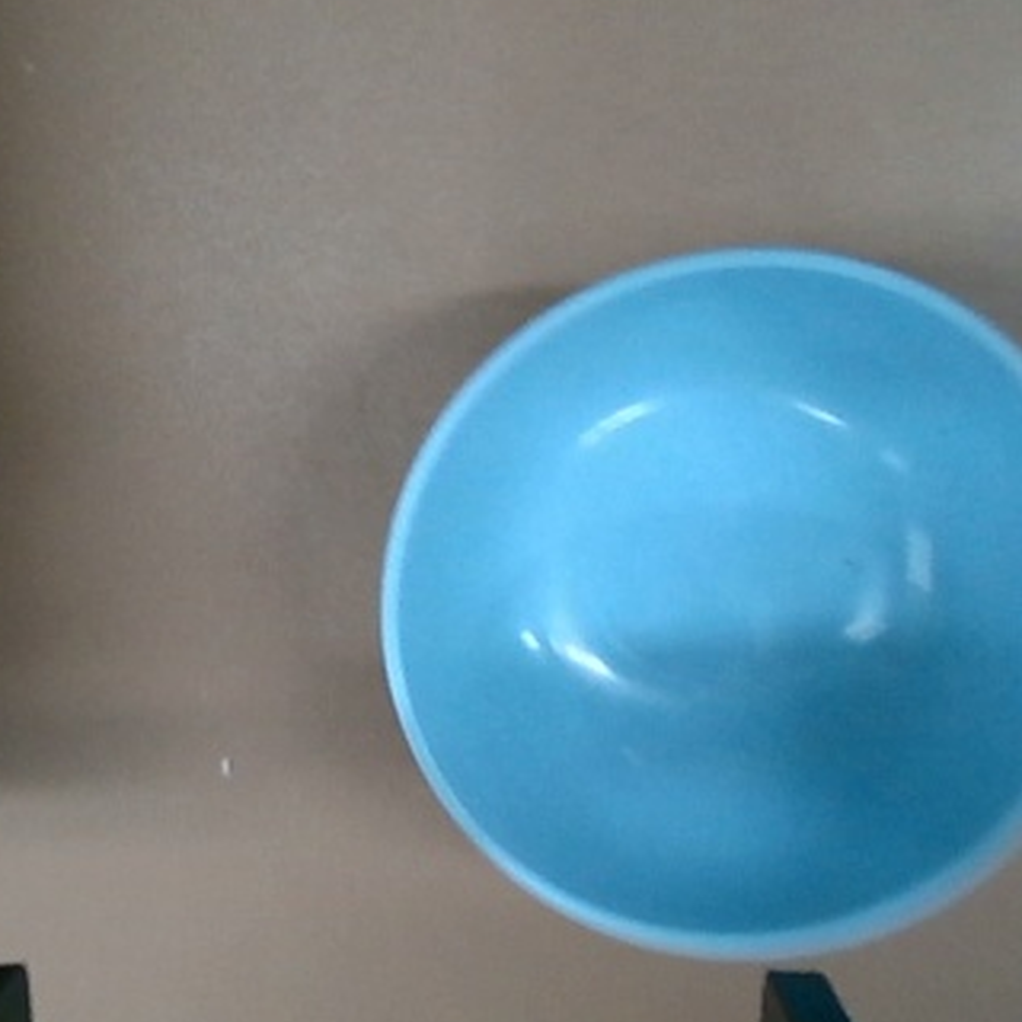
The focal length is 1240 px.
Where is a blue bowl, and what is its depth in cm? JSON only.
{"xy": [758, 547], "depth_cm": 26.5}
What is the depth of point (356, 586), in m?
0.283
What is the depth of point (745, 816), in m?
0.263
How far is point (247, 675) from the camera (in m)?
0.288
